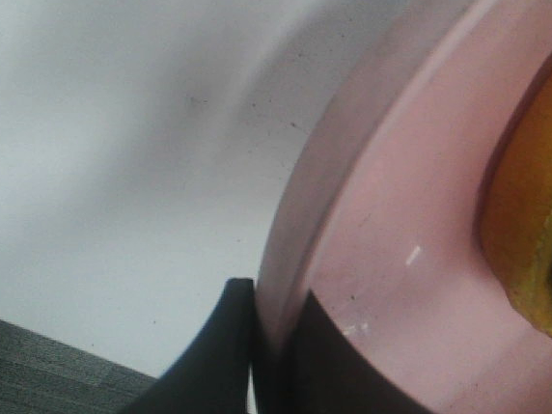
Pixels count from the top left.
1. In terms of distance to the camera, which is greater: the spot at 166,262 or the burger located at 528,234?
The spot at 166,262 is deeper.
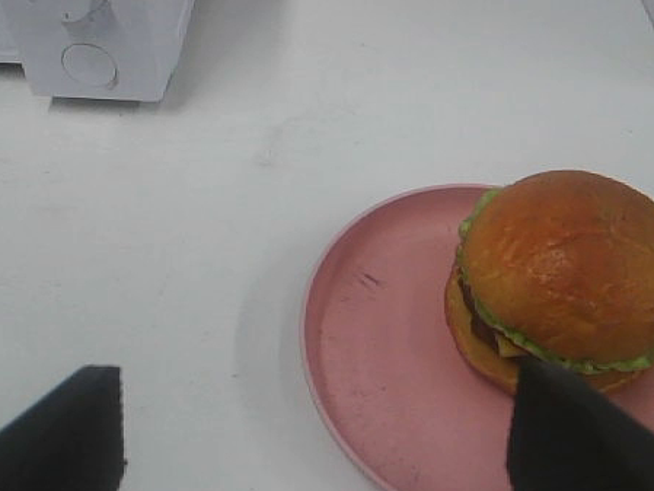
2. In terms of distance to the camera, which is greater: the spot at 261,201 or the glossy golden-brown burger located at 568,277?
The spot at 261,201 is deeper.
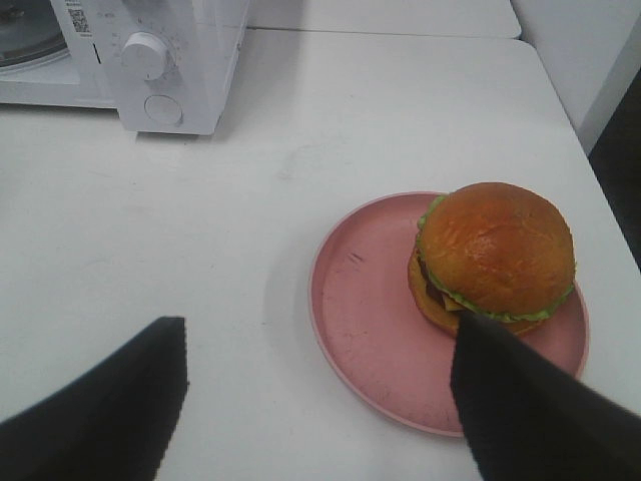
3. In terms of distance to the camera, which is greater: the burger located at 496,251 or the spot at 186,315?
The spot at 186,315 is deeper.
